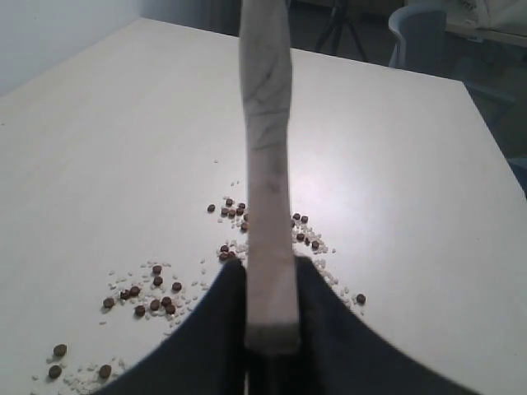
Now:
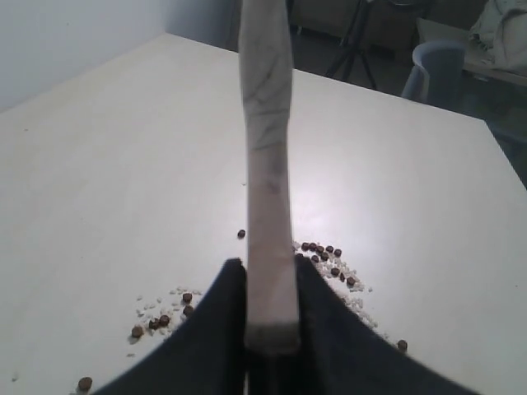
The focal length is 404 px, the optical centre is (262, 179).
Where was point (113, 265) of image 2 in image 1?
[86, 245]
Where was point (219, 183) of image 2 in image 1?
[191, 162]
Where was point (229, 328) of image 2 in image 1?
on the gripper
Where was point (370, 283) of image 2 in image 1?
[334, 245]
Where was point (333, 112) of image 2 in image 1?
[309, 84]
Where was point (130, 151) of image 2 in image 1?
[103, 137]
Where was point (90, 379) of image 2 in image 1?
[65, 346]
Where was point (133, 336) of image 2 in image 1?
[105, 307]
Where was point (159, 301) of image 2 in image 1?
[130, 274]
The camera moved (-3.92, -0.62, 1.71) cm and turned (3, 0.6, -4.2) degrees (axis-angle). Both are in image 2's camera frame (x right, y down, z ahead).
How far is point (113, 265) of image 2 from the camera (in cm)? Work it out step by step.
In image 1: (86, 245)
Lens distortion: small
Without the rotation = (86, 245) rotated by (-3, -0.6, 4.2) degrees = (74, 254)
Shift in x = 74 − 113 = -39 px
Pixels from centre = 74 − 262 = -188 px
Depth = (focal length × move right − pixels from centre × move ahead) / shift = (404 × (-3.92) − (-188) × 1.71) / (-39) = (-1583.68 − (-321.48)) / (-39) = -1262.2 / (-39) = 32.4 cm
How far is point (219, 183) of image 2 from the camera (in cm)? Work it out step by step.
In image 1: (191, 162)
Lens distortion: small
Without the rotation = (191, 162) rotated by (-3, -0.6, 4.2) degrees = (187, 178)
Shift in x = 187 − 219 = -32 px
Pixels from centre = 187 − 262 = -75 px
Depth = (focal length × move right − pixels from centre × move ahead) / shift = (404 × (-3.92) − (-75) × 1.71) / (-32) = (-1583.68 − (-128.25)) / (-32) = -1455.43 / (-32) = 45.5 cm
